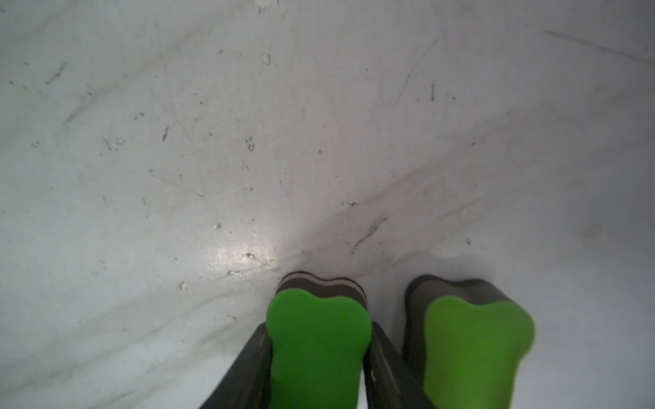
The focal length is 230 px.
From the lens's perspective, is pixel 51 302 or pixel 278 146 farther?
pixel 51 302

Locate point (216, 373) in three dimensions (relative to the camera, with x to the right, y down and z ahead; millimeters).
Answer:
(-51, 79, 115)

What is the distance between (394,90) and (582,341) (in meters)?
0.125

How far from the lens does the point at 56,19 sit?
9.0 centimetres

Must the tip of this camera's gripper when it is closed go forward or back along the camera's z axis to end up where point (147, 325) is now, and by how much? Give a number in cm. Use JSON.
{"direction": "forward", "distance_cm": 1.8}

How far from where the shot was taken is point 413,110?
0.085 meters

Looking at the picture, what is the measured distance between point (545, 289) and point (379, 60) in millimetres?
108

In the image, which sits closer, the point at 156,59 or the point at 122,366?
the point at 156,59

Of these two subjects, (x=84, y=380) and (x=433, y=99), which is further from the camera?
(x=84, y=380)

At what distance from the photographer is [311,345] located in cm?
7.9

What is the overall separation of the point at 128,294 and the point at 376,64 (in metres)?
0.146

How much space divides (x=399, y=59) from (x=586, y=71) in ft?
0.207

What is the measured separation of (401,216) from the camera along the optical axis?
93mm

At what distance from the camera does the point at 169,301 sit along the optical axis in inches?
4.31

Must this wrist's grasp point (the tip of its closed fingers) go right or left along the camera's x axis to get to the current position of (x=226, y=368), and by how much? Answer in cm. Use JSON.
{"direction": "left", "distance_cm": 4.7}

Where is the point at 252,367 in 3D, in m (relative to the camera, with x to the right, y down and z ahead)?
(-0.020, 0.046, 0.070)

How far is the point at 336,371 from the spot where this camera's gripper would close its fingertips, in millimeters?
19

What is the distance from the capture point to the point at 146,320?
0.113m

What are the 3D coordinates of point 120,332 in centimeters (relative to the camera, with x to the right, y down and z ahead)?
(-10.0, 6.0, 11.5)

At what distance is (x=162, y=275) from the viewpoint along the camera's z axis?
107mm

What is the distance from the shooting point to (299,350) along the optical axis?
7.9 centimetres

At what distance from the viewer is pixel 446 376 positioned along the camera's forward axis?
7.8 centimetres

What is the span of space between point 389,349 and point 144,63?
0.441 feet

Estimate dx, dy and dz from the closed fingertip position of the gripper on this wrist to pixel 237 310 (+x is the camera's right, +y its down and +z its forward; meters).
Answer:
(-0.039, -0.004, 0.012)
